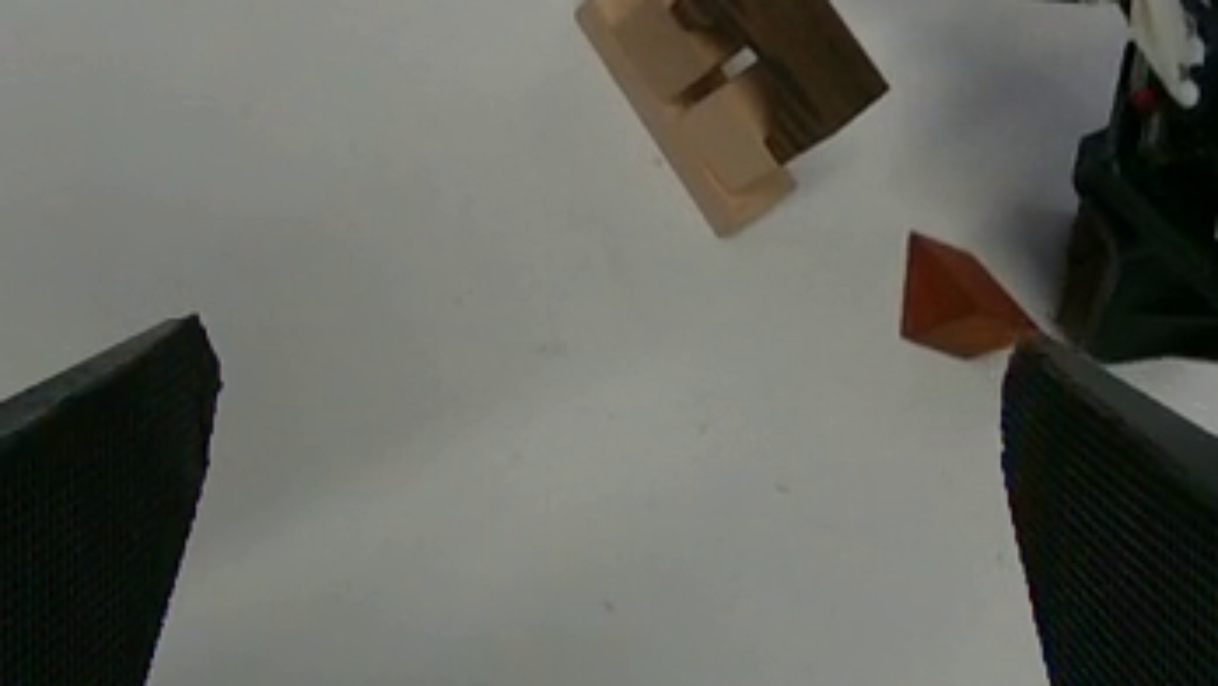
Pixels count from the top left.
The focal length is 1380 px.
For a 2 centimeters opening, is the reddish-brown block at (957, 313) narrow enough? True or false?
false
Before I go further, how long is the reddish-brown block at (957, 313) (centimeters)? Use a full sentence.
The actual length of the reddish-brown block at (957, 313) is close to 4.7 centimeters.
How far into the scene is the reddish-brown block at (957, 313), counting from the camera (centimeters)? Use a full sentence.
The distance from the camera to the reddish-brown block at (957, 313) is 47.1 centimeters.
